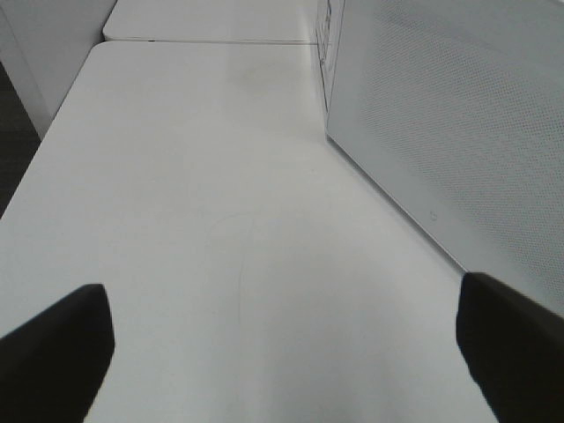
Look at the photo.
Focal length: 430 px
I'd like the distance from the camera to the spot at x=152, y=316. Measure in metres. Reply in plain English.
The spot at x=152, y=316 is at a depth of 0.387 m.
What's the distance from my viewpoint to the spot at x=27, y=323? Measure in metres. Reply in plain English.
The spot at x=27, y=323 is at a depth of 0.095 m.
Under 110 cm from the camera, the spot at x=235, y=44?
Yes
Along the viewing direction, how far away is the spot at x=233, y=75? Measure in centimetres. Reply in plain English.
From the viewpoint of this photo, the spot at x=233, y=75 is 64.5 cm away.
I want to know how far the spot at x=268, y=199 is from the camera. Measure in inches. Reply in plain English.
The estimated depth of the spot at x=268, y=199 from the camera is 19.1 in.
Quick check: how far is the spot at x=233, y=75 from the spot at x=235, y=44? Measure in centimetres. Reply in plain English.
The real-world distance between the spot at x=233, y=75 and the spot at x=235, y=44 is approximately 8.8 cm.
